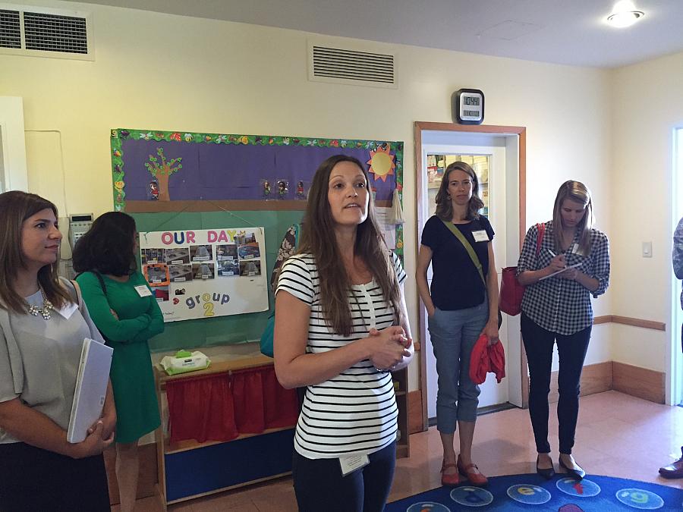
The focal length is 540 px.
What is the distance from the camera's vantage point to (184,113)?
9.50 feet

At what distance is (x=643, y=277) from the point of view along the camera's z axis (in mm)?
4152

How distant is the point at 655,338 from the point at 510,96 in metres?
2.15

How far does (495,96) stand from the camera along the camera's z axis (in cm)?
383

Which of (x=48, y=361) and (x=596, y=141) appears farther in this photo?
(x=596, y=141)

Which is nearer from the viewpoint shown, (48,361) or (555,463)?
(48,361)

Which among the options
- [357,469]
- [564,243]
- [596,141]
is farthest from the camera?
[596,141]

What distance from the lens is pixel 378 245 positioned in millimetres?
1481

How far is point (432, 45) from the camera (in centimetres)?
353

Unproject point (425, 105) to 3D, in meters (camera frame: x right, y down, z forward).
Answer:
(0.56, -1.01, 3.60)

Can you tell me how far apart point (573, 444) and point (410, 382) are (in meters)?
1.07

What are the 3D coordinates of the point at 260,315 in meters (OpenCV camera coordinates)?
(-0.47, 0.35, 3.11)

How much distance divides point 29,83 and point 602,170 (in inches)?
158

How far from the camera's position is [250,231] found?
3.07m

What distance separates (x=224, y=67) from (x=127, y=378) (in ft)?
5.68

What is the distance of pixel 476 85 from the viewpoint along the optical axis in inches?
148

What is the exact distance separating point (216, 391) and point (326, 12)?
209cm

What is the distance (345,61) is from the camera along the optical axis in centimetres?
331

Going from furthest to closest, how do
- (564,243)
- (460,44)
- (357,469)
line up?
1. (460,44)
2. (564,243)
3. (357,469)

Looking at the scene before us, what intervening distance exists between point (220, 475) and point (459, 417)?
1291 mm

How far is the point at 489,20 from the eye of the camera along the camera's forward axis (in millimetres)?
3094

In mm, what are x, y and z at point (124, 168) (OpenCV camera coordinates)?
(-1115, -449, 2756)

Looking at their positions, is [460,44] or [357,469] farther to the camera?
[460,44]
